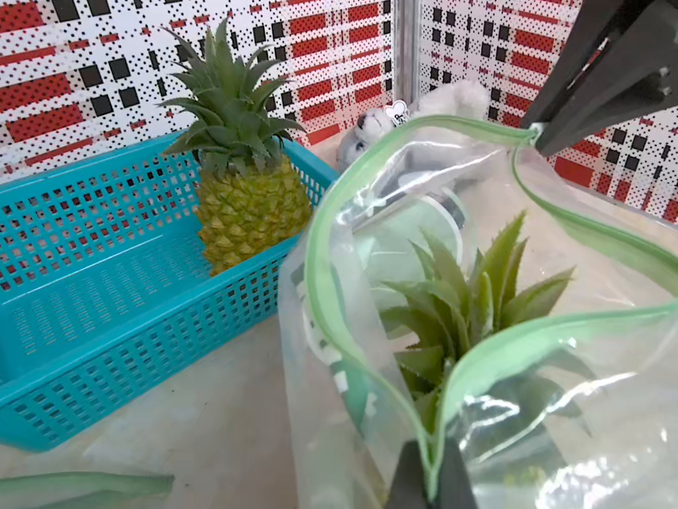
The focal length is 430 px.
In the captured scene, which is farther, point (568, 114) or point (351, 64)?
point (351, 64)

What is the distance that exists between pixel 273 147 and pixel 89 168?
0.239 m

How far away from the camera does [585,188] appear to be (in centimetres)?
68.2

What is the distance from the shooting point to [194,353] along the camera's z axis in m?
0.448

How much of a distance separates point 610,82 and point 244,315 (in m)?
0.376

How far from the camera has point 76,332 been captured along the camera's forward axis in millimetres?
504

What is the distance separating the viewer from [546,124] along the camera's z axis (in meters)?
0.203

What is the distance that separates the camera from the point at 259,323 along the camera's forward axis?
1.597ft

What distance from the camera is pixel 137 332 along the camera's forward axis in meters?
0.356

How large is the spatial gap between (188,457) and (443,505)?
1.201ft

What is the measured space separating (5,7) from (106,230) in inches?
8.83

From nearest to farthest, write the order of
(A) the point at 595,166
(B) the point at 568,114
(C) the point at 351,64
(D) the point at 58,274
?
(B) the point at 568,114
(D) the point at 58,274
(A) the point at 595,166
(C) the point at 351,64

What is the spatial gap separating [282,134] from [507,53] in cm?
47.1

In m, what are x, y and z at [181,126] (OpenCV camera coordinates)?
(-0.210, -0.168, 0.645)

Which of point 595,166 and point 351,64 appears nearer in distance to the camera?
point 595,166

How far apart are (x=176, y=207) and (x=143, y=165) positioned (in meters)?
0.065

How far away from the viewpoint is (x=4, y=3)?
1.533ft

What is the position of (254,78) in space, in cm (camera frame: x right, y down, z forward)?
(-6.9, -14.3, 38.5)

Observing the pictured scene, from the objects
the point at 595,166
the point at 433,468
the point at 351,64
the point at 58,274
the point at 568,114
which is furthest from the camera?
the point at 351,64

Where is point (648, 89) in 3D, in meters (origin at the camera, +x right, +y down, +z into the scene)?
(0.154, -0.077, 0.185)

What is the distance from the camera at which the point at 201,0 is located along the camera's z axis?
57.5 cm

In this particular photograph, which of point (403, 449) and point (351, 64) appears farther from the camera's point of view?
point (351, 64)

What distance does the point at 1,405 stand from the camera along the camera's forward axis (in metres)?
0.328
